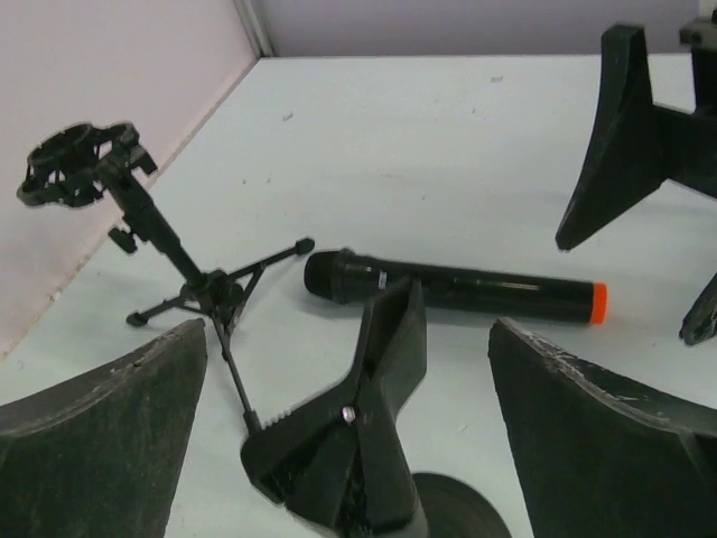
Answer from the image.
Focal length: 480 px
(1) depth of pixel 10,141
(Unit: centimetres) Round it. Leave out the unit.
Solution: 49
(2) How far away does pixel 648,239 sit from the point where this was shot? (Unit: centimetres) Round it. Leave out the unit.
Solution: 41
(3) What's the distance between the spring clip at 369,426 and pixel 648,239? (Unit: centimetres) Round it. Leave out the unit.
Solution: 38
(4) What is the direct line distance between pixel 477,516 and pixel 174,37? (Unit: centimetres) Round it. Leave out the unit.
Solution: 68
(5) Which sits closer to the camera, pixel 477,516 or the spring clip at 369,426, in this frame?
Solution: spring clip at 369,426
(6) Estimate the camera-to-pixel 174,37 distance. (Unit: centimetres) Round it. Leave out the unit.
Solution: 66
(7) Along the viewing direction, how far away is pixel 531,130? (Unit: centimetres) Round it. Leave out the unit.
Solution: 53
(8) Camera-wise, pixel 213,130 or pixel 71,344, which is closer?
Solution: pixel 71,344
